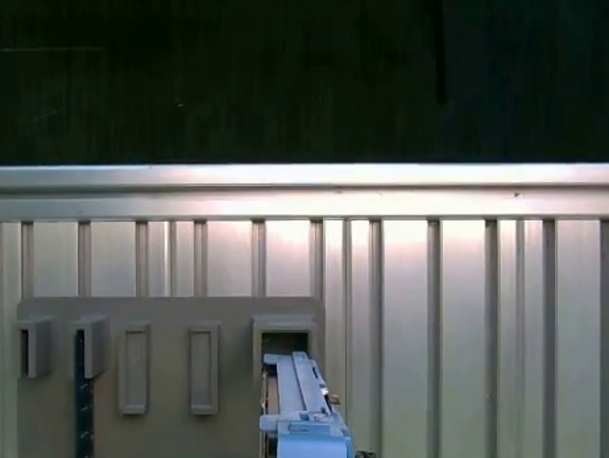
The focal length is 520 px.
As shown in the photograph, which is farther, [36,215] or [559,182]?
[559,182]

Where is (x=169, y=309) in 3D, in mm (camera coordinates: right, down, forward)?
(-89, 53, 338)

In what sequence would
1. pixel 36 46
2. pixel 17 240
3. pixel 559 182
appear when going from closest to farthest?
pixel 17 240 → pixel 559 182 → pixel 36 46

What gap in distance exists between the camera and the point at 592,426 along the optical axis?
0.362 m

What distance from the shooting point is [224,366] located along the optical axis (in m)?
0.338

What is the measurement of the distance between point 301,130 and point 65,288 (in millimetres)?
891

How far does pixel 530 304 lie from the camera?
36.6 centimetres

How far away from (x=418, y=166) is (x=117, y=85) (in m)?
0.974

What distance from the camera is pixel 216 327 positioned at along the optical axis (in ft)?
1.095

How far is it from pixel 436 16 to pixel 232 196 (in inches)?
36.84

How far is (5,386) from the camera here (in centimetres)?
33.4

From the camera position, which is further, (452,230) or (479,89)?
(479,89)

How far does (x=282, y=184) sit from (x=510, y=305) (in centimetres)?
17.7

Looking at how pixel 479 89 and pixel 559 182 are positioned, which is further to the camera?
pixel 479 89

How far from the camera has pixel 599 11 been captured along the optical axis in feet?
4.178

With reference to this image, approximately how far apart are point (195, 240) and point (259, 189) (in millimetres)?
56

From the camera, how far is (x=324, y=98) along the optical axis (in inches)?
46.87

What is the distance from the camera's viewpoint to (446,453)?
1.162 feet

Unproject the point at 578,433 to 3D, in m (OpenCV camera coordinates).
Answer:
(0.189, 0.141, 0.361)

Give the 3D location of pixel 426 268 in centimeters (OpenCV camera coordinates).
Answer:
(8.3, 2.7, 36.3)

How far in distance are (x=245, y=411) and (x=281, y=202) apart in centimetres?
14.2

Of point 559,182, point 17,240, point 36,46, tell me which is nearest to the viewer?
point 17,240

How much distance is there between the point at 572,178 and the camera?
0.371 m
